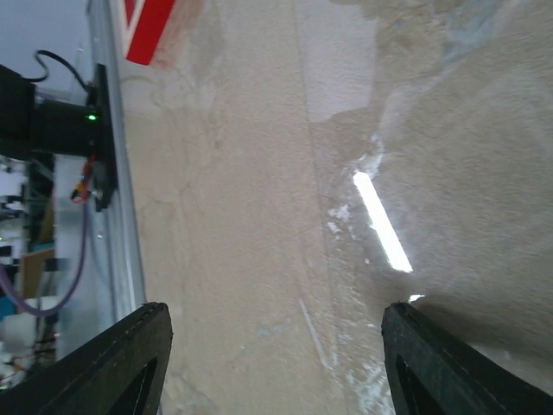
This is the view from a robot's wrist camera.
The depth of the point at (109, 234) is 382 millimetres.
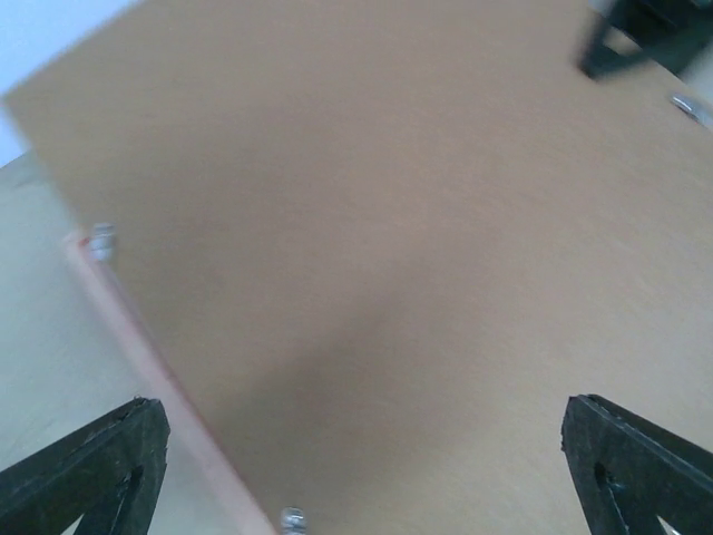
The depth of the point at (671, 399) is 235 millimetres.
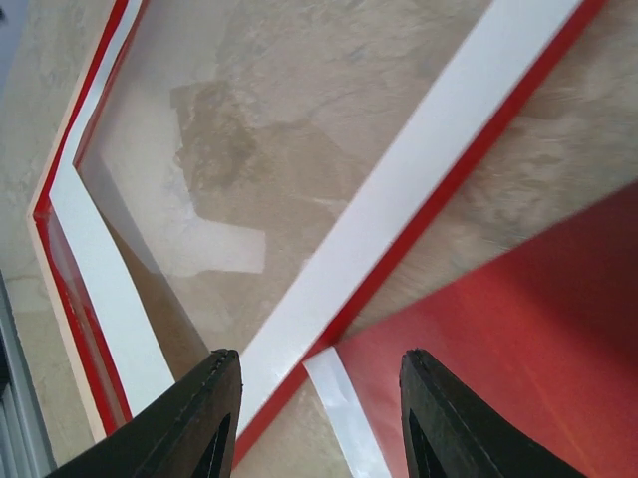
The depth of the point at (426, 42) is 164 millimetres.
